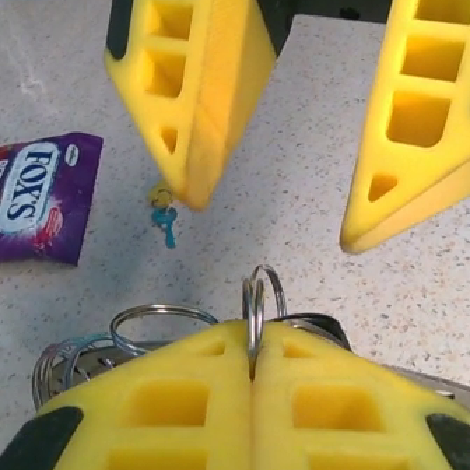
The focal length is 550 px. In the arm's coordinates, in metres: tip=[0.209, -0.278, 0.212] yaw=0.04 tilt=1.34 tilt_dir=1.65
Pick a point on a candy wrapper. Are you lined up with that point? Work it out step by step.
Candy wrapper: at (4, 203)
Going straight down, the gripper lands: below the picture
Offset right in the picture ≈ -0.209 m
Offset up in the picture ≈ 0.223 m
Picture right, in the arm's axes = (cos(yaw), sin(yaw)) = (cos(0.04), sin(0.04)) = (0.999, 0.040)
Picture up, in the arm's axes = (-sin(yaw), cos(yaw)) = (-0.040, 0.999)
Move = offset right × picture right + offset up × picture up = -0.209 × (0.999, 0.040) + 0.223 × (-0.040, 0.999) = (-0.218, 0.214) m
Goal = tip + move = (0.209, -0.278) + (-0.218, 0.214) = (-0.009, -0.064) m
Length of the move = √((-0.218)² + 0.214²) = 0.305 m
Lined up (within 0.02 m)? 0.305 ≥ 0.02, so no
